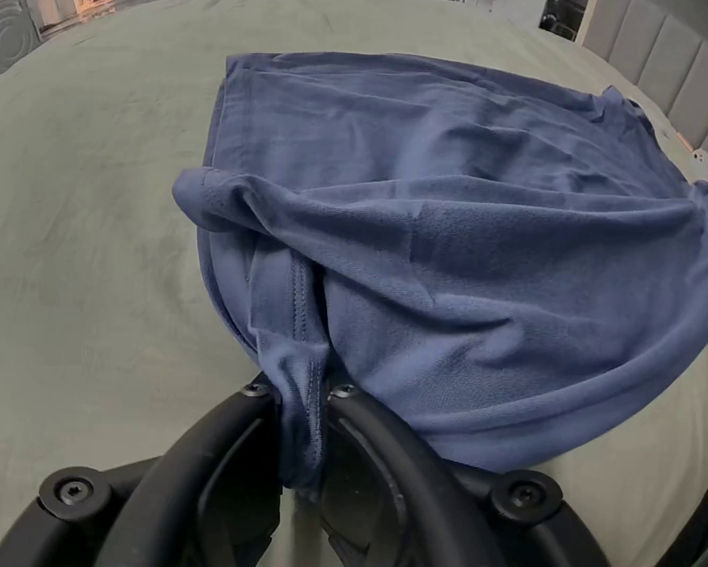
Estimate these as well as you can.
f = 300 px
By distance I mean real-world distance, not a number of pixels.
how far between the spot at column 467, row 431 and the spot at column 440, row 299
4.9 cm
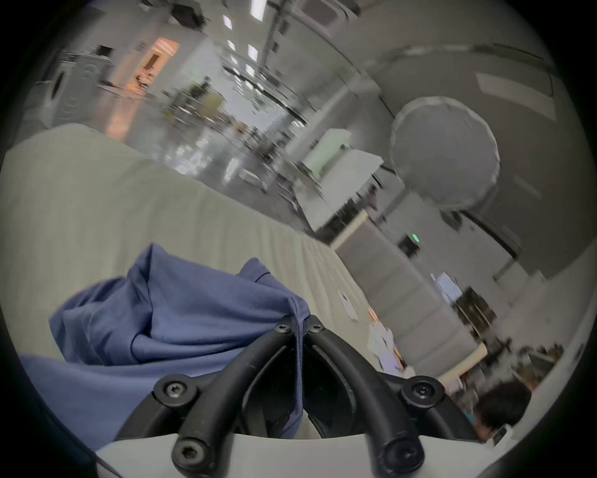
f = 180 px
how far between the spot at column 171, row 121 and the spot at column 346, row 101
549.1 cm
